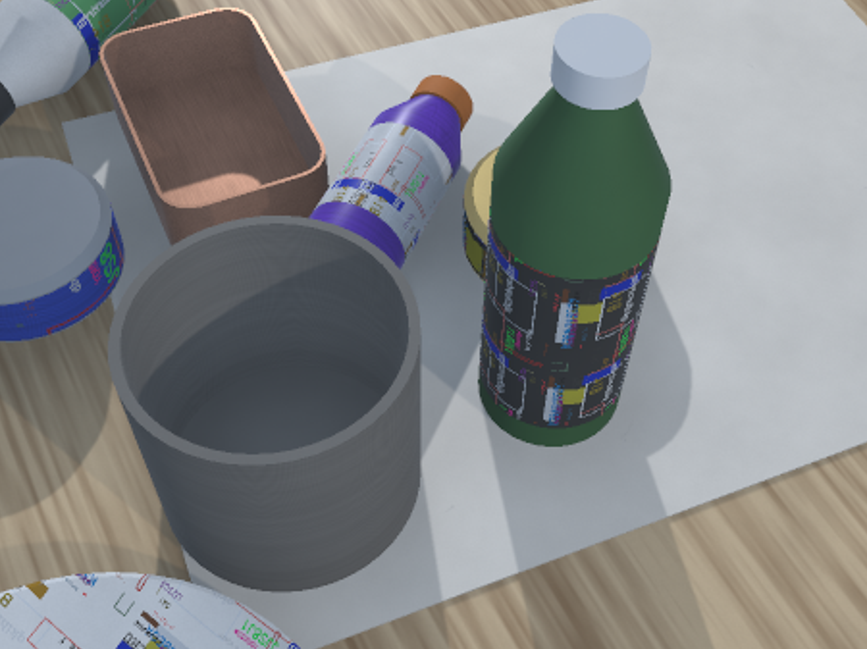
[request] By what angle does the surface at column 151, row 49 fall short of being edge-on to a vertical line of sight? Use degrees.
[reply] 0°
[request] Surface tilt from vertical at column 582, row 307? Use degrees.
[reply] 0°
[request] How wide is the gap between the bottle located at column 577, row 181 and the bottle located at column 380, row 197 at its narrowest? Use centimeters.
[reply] 4.9 cm
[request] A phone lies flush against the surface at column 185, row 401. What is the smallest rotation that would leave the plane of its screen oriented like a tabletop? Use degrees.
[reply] 90°
